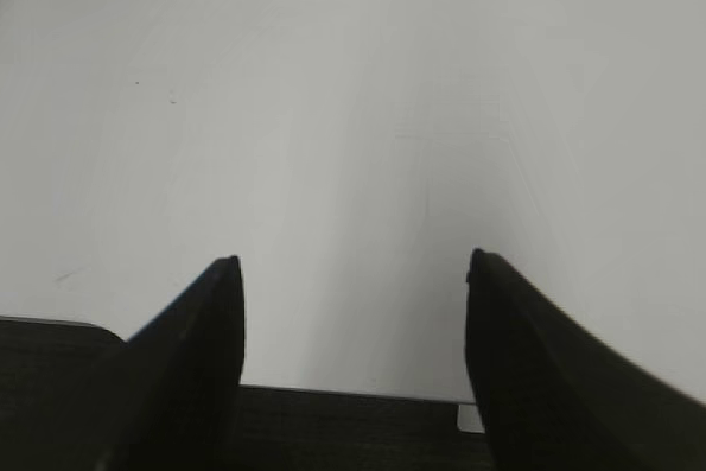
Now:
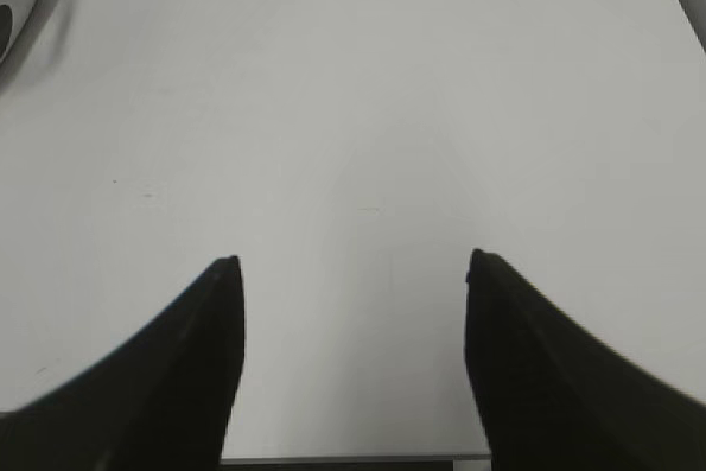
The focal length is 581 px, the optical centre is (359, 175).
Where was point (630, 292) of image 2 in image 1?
[679, 252]
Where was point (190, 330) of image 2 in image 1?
on the gripper
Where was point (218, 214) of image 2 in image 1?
[244, 129]
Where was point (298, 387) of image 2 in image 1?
[319, 319]
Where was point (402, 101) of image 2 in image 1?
[453, 14]
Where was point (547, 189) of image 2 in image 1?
[604, 130]
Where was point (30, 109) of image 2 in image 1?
out of view
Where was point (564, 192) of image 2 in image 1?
[622, 135]
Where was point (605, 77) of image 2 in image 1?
[688, 2]
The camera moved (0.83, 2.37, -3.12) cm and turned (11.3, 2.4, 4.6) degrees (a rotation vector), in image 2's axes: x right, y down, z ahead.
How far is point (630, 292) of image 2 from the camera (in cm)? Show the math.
Same point in image 1: (679, 252)
Lens distortion: small
With the camera's turn undone = (679, 252) rotated by (-11.3, -2.4, -4.6) degrees = (670, 344)
Parallax in y = 344 - 292 = 52 px
Pixels from centre = 344 - 175 = 169 px
Depth = (focal length · move down - pixels from centre · move ahead) / parallax = (581 · 2.37 - 169 · (-3.12)) / 52 = (1376.97 - (-527.28)) / 52 = 1904.25 / 52 = 36.6 cm
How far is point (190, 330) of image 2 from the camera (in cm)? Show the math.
Same point in image 1: it moves with the camera, so can't triangulate
Depth by eye ≈ 8.8 cm
